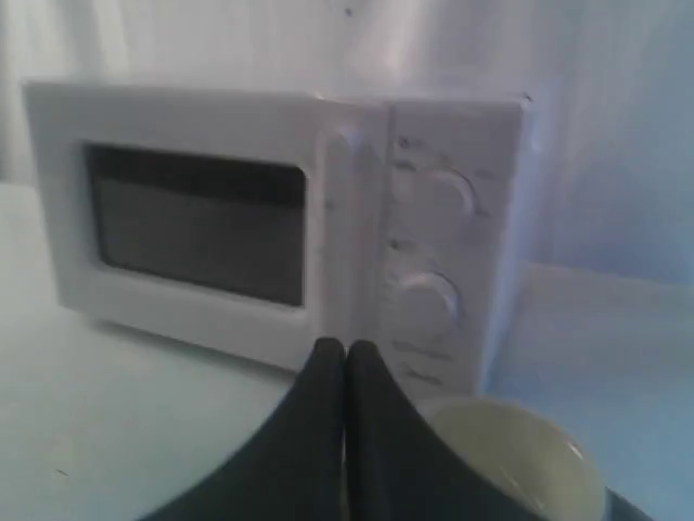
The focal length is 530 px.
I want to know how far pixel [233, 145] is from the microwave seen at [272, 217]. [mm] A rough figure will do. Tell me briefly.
~61 millimetres
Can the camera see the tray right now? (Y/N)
N
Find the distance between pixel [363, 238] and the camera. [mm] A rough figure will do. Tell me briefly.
Depth: 359 millimetres.
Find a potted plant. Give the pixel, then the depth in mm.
I can't spot any potted plant.
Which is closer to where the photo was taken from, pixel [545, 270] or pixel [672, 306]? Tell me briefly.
Pixel [672, 306] is nearer the lens.
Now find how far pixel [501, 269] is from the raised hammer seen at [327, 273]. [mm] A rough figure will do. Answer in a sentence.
I don't see the raised hammer anywhere in the frame.
